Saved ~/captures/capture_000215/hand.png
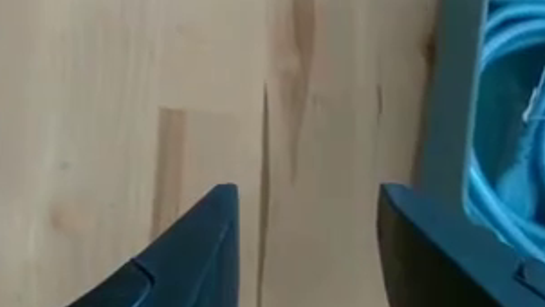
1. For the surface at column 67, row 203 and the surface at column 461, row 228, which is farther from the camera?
the surface at column 67, row 203
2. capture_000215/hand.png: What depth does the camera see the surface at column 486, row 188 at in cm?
about 24.4 cm
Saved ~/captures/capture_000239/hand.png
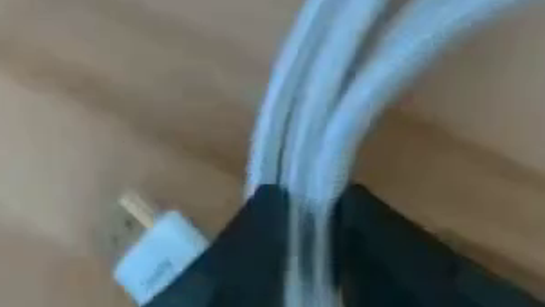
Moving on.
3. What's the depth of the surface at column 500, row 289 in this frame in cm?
about 7.0 cm
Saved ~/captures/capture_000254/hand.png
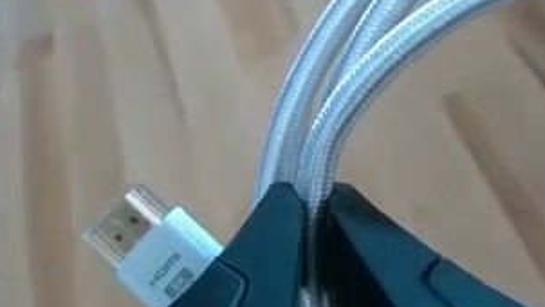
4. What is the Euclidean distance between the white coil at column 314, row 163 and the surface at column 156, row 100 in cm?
about 27.8 cm
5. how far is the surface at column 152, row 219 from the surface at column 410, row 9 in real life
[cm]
about 6.8 cm
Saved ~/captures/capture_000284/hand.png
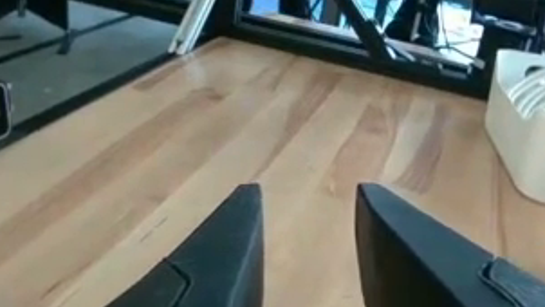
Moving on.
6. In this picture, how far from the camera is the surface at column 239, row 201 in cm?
about 10.0 cm
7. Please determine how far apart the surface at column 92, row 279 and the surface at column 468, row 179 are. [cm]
about 33.1 cm
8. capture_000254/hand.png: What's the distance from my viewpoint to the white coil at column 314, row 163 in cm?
about 10.3 cm
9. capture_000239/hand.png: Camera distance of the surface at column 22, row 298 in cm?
about 13.9 cm
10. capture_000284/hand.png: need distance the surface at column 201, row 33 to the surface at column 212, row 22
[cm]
about 2.5 cm
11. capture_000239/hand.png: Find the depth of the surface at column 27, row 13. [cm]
about 12.5 cm
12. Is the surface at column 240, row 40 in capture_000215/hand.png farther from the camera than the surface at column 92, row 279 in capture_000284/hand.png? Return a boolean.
false
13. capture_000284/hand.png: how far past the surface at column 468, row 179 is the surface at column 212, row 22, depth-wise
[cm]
about 26.8 cm
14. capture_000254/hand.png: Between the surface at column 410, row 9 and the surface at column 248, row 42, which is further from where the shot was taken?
the surface at column 248, row 42
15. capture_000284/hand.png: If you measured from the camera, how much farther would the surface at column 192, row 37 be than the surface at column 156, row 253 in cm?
about 35.9 cm
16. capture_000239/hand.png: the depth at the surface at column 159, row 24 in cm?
about 11.8 cm
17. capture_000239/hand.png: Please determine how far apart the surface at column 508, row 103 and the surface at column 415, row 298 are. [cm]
about 4.9 cm
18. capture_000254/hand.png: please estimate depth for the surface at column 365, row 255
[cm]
about 8.0 cm
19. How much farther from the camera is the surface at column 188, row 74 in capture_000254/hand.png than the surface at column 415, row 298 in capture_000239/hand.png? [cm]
29.1 cm
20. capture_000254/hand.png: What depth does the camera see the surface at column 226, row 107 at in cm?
about 33.9 cm
